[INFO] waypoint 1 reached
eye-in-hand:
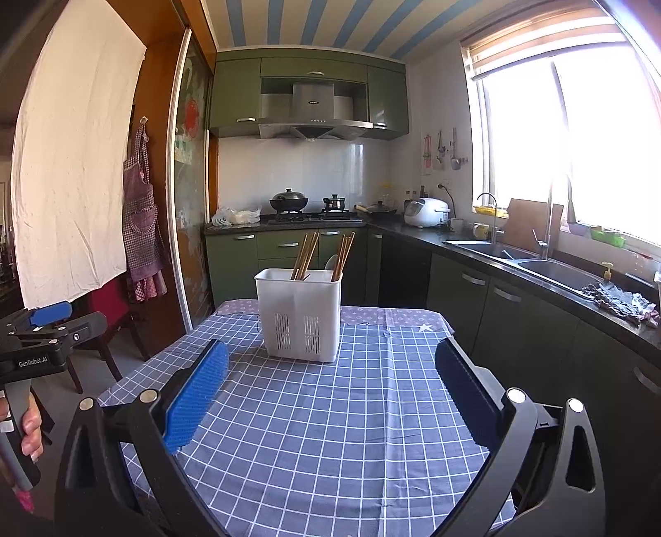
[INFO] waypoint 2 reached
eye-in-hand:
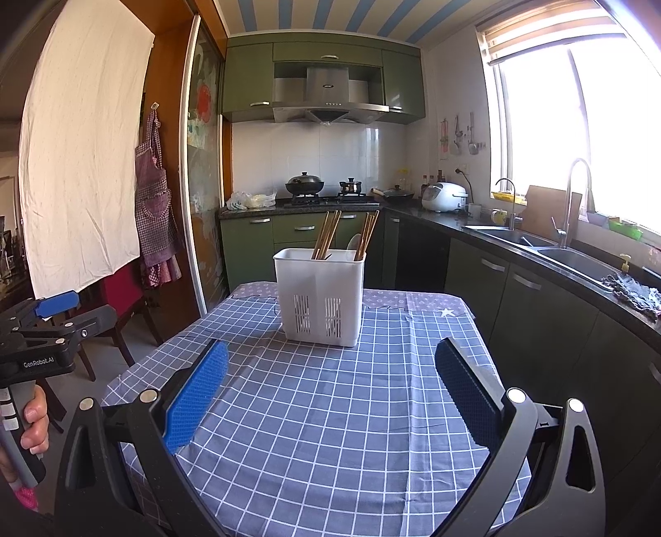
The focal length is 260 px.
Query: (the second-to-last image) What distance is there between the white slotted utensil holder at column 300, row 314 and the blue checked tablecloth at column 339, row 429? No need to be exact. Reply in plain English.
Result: Approximately 20 cm.
